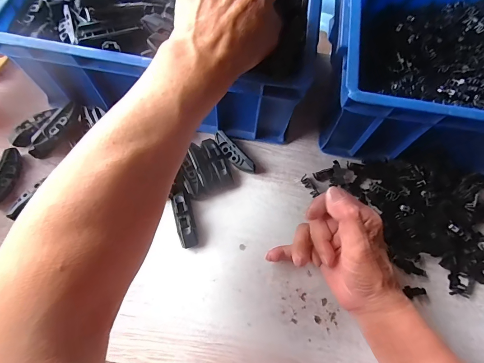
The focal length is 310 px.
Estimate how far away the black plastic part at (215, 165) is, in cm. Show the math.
Opposite edges: (208, 138), (225, 186)
Physical size ≈ 6.5 cm
Size in the image = √((225 − 208)² + (186 − 138)²) = 51 px
Distance = focal length × physical size ÷ size in the image = 310 × 6.5 ÷ 51 = 39.5 cm
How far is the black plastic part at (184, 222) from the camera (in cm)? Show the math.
Opposite edges: (178, 191), (191, 247)
Physical size ≈ 6.7 cm
Size in the image = √((191 − 178)² + (247 − 191)²) = 57 px
Distance = focal length × physical size ÷ size in the image = 310 × 6.7 ÷ 57 = 36.4 cm
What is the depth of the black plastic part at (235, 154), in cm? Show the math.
Opposite edges: (214, 134), (253, 173)
Physical size ≈ 7.0 cm
Size in the image = √((253 − 214)² + (173 − 134)²) = 55 px
Distance = focal length × physical size ÷ size in the image = 310 × 7.0 ÷ 55 = 39.5 cm
